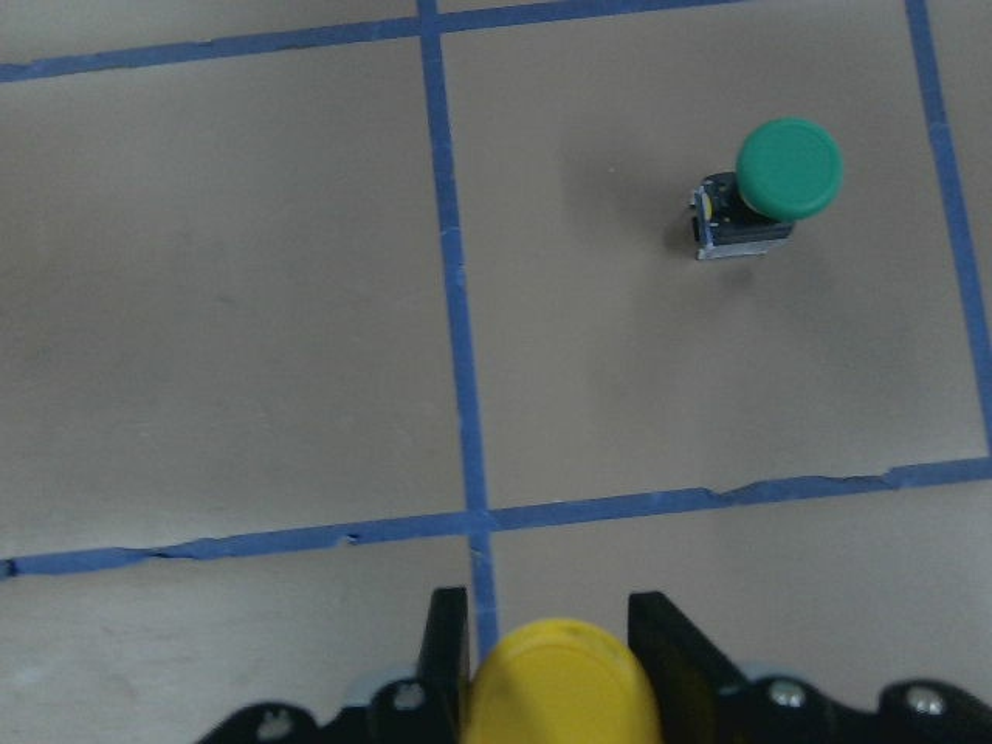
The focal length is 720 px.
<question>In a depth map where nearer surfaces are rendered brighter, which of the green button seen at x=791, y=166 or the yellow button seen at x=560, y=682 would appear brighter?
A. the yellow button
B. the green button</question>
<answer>A</answer>
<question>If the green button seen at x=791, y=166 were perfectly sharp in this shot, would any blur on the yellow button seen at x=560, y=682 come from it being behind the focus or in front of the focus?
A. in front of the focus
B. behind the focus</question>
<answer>A</answer>
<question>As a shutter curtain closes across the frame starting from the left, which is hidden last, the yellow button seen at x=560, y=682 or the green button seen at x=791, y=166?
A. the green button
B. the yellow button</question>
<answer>A</answer>
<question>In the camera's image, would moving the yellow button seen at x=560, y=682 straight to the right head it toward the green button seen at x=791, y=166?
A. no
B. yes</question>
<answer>B</answer>
